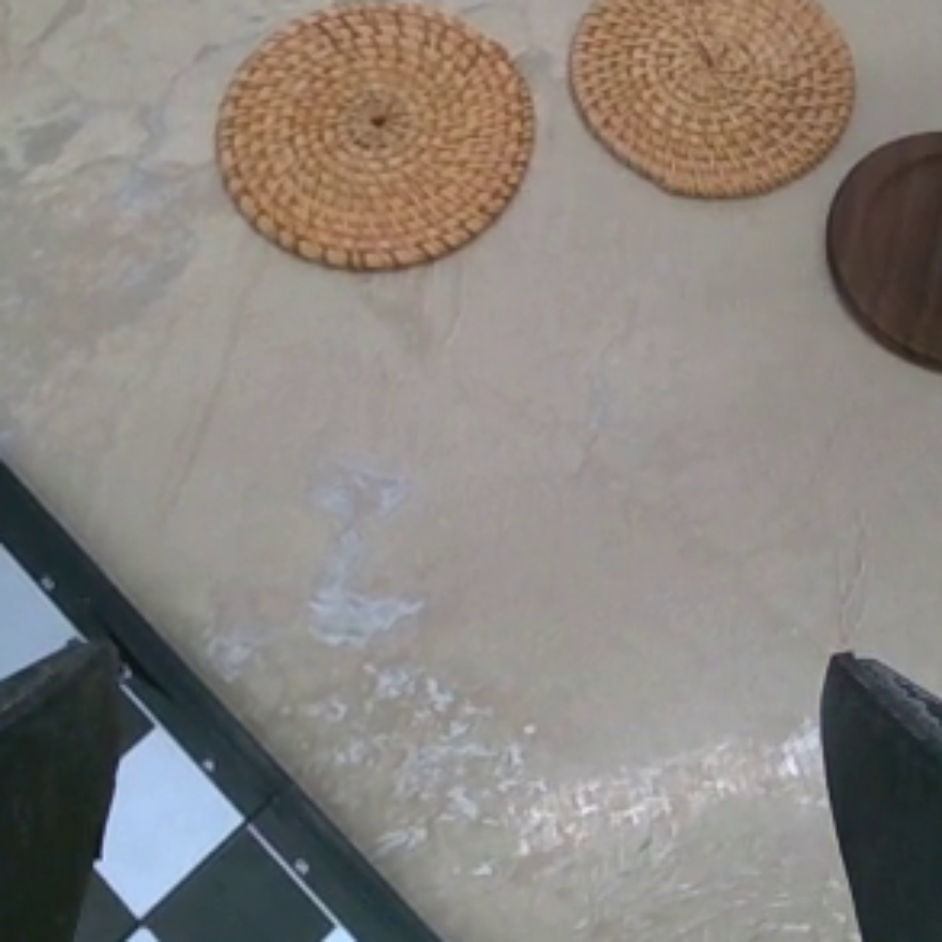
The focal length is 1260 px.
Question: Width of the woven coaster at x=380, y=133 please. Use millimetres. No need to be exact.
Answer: 107 mm.

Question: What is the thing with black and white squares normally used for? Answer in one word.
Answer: Games

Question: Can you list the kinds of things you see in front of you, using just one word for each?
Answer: Coasters, chessboard, gripper

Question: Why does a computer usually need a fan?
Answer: A fan blows heat away from parts such as the processor so they don't overheat.

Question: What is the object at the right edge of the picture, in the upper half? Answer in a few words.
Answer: A round dark wooden coaster

